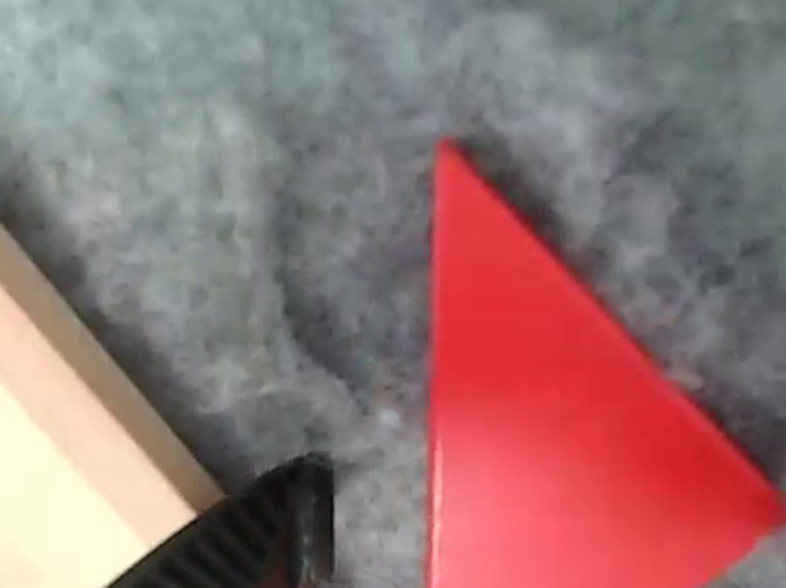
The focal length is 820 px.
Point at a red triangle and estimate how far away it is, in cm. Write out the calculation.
Position in the image: (556, 479)
Opposite edges: (429, 455), (751, 461)
Size in pixels = sqrt((751 - 429)^2 + (461 - 455)^2) = 322 px
Physical size: about 4.2 cm
Depth = focal length * physical size / size in pixels = 820 * 4.2 / 322 = 10.7 cm
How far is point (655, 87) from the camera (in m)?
0.095
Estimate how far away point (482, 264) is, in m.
0.100
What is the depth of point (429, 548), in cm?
11.7
